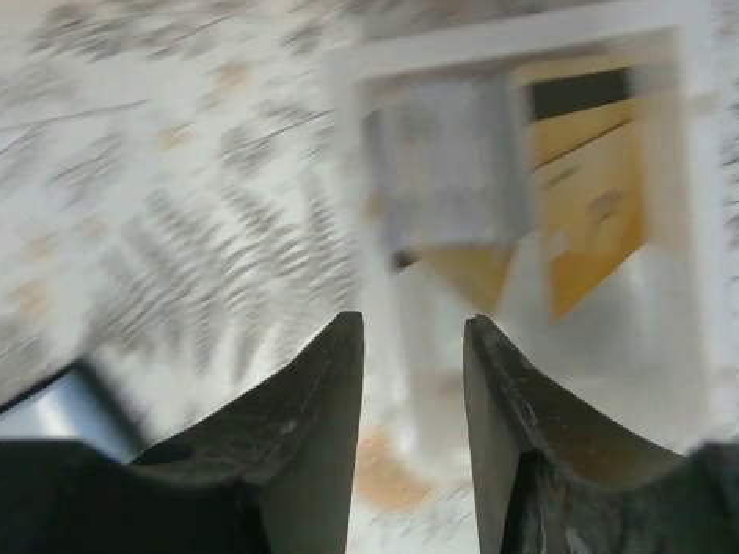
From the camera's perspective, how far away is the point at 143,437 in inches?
13.73

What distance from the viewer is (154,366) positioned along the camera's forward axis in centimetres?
34.0

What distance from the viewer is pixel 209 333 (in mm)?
331

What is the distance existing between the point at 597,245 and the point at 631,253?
0.016 meters

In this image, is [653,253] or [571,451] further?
[653,253]

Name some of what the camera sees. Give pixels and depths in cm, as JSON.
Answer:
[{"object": "grey card", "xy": [451, 168], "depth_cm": 29.1}, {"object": "white tray", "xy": [686, 159], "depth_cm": 27.4}]

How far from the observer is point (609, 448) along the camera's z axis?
76 millimetres

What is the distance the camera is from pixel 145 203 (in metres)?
0.319

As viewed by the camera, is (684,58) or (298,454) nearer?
(298,454)

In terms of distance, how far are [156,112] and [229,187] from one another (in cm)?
4.6

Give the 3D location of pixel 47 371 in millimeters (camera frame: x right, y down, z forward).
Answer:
(-160, 46, 350)

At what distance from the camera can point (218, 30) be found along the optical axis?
29.2cm

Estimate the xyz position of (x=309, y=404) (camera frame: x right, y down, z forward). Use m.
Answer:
(-0.008, 0.017, 0.095)

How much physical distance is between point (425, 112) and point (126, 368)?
0.629 ft

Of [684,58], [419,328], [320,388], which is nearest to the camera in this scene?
[320,388]

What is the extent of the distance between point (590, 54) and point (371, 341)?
0.521 feet

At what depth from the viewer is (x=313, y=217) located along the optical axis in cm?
30.7

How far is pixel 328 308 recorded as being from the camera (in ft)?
1.042
